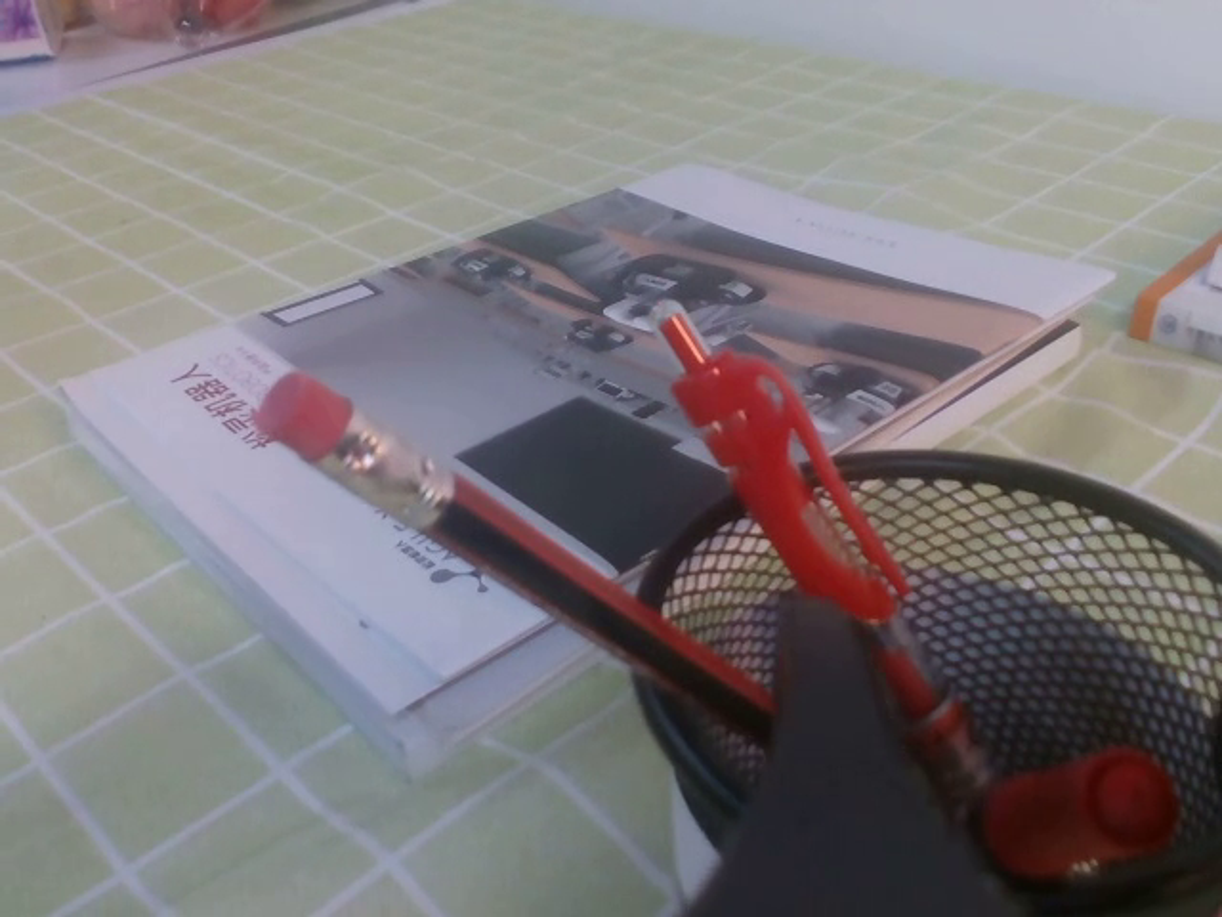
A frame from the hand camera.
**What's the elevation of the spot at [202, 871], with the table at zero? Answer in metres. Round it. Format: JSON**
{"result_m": 0.00}

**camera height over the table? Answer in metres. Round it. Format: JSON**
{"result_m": 0.21}

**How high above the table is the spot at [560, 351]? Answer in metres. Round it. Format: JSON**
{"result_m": 0.03}

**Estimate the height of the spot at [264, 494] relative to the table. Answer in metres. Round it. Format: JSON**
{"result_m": 0.03}

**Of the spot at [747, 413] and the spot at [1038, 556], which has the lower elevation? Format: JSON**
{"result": "spot at [1038, 556]"}

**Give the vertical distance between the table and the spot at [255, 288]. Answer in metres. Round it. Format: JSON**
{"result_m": 0.00}

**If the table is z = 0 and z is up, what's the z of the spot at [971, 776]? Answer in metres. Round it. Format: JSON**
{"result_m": 0.06}

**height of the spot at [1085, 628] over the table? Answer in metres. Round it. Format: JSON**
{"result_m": 0.07}

